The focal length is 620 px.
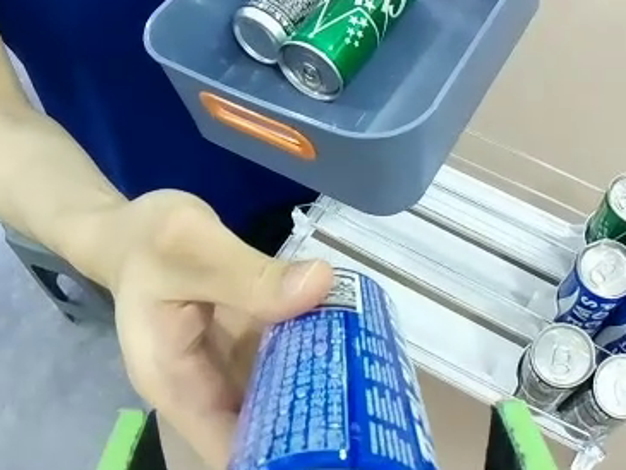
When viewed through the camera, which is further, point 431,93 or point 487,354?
point 487,354

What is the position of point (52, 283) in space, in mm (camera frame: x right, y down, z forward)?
(-682, 129, 1519)

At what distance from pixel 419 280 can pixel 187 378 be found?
423 millimetres

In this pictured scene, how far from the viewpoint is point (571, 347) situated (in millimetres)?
446

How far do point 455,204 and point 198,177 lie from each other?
0.910ft

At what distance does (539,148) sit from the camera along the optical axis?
67.6 centimetres

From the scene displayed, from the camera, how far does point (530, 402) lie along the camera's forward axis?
1.656 ft

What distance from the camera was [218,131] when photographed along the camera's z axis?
1.267 ft

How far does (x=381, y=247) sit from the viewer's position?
640mm

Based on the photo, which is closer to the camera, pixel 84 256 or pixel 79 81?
pixel 84 256

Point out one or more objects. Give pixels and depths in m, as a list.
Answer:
- green can (354, 21): 0.397 m
- blue-and-white beverage can (333, 451): 0.110 m

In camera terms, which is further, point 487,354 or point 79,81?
point 487,354

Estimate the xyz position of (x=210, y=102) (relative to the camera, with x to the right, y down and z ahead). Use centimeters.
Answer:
(-6.1, -7.8, 35.6)

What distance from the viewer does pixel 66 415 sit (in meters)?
1.515

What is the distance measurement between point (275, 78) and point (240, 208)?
0.318 metres

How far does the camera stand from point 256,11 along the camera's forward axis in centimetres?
40.3

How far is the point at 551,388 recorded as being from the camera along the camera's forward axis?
44.9 cm

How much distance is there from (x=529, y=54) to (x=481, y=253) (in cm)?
29.9
